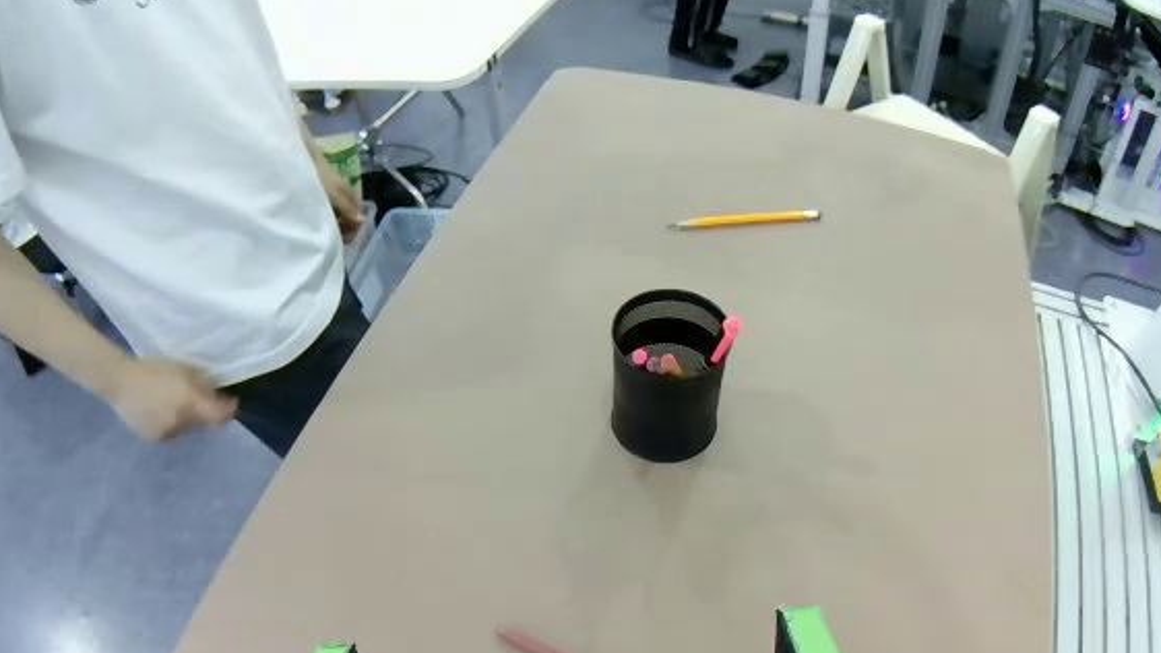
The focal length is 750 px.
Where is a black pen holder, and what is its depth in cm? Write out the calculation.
Pixel: (664, 416)
Edge pixels: (668, 290), (668, 461)
Span in pixels = 461 − 290 = 171 px
Physical span ≈ 12.5 cm
Depth = focal length × physical span ÷ span in pixels = 750 × 12.5 ÷ 171 = 54.8 cm
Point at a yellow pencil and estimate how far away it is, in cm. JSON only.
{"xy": [759, 215], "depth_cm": 71.3}
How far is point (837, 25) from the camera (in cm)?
288.8
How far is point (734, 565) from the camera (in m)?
0.504
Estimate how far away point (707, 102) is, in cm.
85.7
